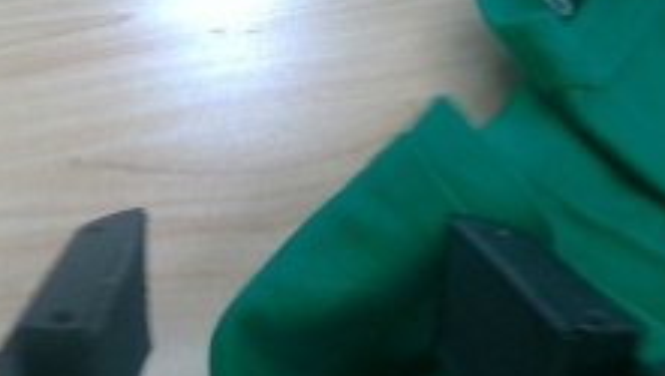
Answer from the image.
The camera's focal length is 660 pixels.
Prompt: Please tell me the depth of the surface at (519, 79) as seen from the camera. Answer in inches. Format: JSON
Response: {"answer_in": 8.0}

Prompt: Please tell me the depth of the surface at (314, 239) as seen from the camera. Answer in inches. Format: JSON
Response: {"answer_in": 4.7}

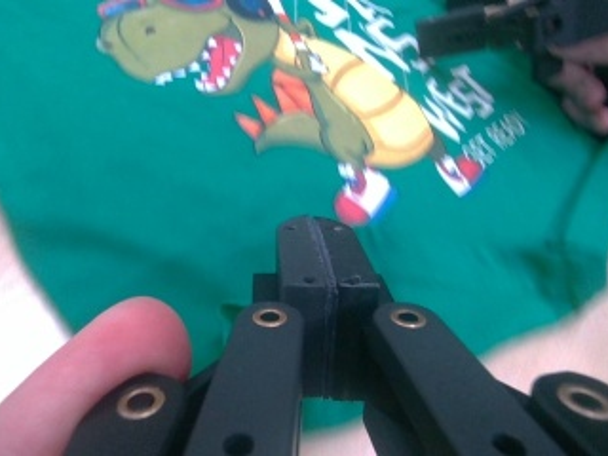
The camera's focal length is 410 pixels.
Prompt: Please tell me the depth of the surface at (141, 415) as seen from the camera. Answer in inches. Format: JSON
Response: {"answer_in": 2.0}

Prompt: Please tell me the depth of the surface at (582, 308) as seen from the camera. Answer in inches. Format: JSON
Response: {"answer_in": 7.8}

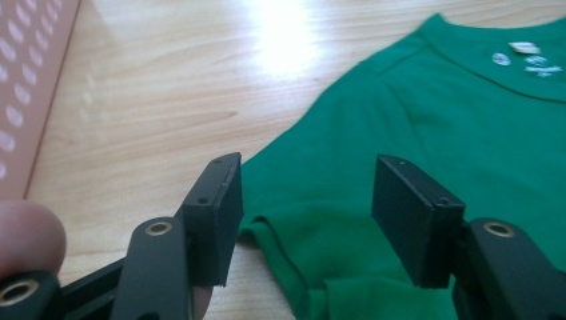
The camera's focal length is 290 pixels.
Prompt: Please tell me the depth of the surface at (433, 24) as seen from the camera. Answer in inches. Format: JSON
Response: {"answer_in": 8.6}

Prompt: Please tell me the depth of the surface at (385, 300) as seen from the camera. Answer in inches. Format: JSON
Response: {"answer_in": 4.0}

